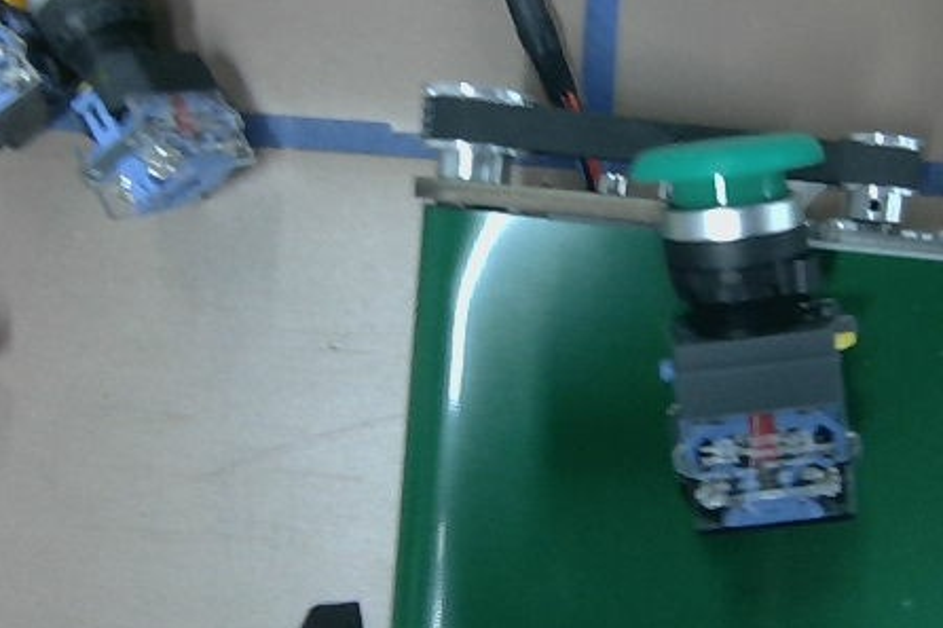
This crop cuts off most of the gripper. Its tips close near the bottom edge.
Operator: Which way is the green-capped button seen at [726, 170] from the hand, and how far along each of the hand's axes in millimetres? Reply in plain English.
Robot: Head 17 mm right, 72 mm up and 49 mm forward.
